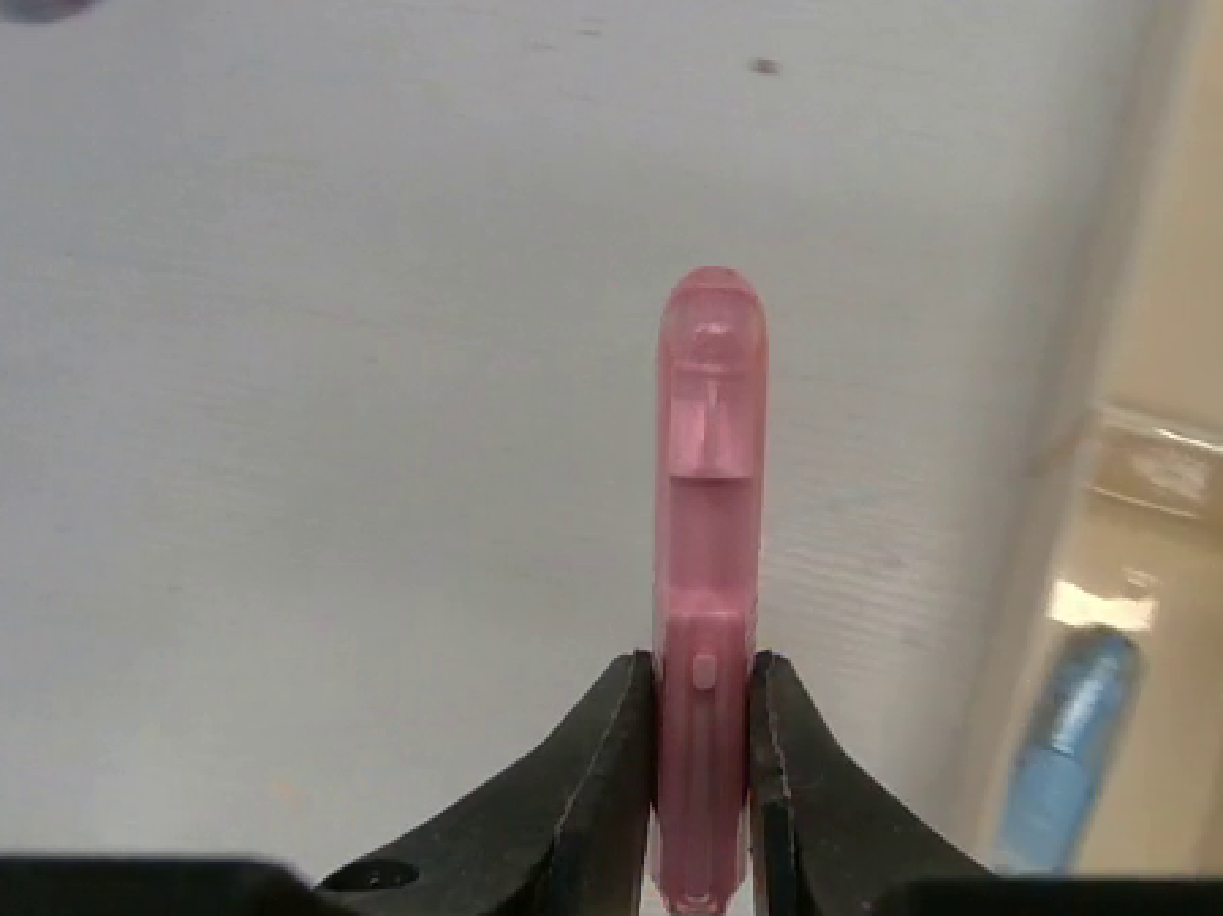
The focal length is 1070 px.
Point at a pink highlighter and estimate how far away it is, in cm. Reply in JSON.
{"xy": [713, 319], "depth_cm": 11.5}
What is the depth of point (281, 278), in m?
0.33
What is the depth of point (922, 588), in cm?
30.6
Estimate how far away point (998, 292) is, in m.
0.32
